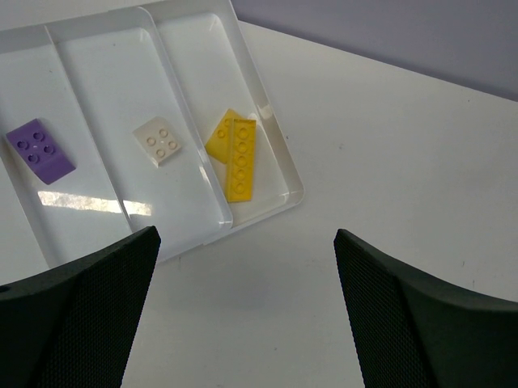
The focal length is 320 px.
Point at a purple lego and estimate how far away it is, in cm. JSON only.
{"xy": [31, 141], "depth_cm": 31.1}
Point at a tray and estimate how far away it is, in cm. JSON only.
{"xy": [94, 76], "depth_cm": 34.6}
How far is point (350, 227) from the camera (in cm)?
43.5
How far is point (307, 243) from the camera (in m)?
0.414
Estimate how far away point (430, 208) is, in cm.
48.1
